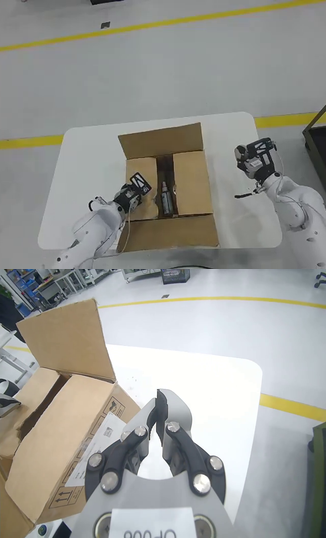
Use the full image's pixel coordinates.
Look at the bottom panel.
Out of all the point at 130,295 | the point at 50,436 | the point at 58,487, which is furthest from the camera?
the point at 130,295

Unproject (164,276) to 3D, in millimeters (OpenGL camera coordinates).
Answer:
(171, 2419, -2213)

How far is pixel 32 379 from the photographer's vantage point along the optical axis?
313 millimetres

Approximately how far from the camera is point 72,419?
20.6 cm

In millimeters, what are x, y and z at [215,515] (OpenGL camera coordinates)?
(25, -47, -47)

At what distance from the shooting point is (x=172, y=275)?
84.36 inches

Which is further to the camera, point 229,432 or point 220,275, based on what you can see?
point 220,275

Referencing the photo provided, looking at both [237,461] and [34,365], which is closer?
[237,461]

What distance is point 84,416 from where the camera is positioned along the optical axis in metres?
0.201

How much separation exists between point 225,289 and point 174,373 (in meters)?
2.370

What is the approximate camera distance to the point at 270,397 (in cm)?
85.2

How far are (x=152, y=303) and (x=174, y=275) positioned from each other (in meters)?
0.816

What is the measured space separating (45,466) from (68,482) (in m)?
0.042

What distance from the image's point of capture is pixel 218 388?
1.082ft

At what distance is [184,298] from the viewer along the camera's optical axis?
1.884 metres

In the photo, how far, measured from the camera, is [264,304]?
54.59 inches

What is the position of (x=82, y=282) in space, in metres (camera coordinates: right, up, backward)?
(-2.294, 3.726, -3.569)

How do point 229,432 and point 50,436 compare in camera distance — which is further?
point 229,432

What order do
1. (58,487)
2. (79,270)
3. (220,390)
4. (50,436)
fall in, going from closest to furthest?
(58,487)
(50,436)
(220,390)
(79,270)

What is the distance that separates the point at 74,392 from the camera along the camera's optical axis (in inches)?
9.29

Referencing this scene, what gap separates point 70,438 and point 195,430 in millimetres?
254

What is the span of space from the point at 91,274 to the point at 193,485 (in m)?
5.694

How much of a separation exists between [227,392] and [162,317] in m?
1.875
